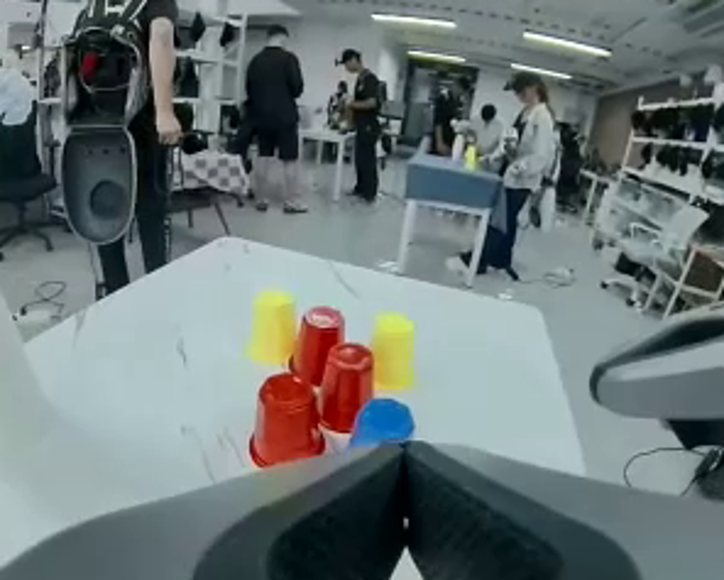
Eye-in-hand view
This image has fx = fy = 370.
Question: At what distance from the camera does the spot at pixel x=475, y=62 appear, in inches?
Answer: around 183.9 in

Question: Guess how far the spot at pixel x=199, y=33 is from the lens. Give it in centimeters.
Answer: around 282.9 cm

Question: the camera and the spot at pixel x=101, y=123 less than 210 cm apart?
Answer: yes

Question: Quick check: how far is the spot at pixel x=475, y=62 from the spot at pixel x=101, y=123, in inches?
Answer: around 201.7 in

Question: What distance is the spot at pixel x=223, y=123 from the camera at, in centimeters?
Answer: around 381.4 cm

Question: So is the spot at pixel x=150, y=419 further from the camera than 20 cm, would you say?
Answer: yes

